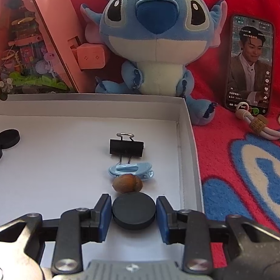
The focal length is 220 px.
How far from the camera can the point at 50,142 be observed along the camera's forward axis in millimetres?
249

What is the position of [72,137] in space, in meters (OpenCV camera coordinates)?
(-0.078, -0.003, 0.255)

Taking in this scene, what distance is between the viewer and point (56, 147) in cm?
24.1

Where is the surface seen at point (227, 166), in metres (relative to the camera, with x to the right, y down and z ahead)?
(0.090, 0.026, 0.221)

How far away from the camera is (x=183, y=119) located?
24.7 cm

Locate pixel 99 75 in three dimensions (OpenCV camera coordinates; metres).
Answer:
(-0.058, -0.091, 0.310)

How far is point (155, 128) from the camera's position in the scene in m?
0.272

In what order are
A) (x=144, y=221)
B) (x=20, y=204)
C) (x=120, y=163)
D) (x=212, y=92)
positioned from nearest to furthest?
(x=144, y=221) < (x=20, y=204) < (x=120, y=163) < (x=212, y=92)

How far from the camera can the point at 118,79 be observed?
0.309 meters

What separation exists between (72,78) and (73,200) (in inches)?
6.70

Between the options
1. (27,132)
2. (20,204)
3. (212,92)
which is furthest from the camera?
(212,92)

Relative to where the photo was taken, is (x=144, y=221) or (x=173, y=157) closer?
(x=144, y=221)

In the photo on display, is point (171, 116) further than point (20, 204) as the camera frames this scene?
Yes

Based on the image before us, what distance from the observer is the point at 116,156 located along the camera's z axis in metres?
0.231

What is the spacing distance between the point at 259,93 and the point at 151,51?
19.2cm

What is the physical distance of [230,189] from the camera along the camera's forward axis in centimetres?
19.5

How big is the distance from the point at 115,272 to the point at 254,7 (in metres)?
0.411

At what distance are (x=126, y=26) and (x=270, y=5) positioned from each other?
0.851ft

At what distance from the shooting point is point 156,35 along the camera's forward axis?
239 mm

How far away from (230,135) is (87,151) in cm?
17.2

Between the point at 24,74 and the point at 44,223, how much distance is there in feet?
0.939

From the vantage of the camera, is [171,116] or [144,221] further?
[171,116]

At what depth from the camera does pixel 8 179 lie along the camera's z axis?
0.196 m
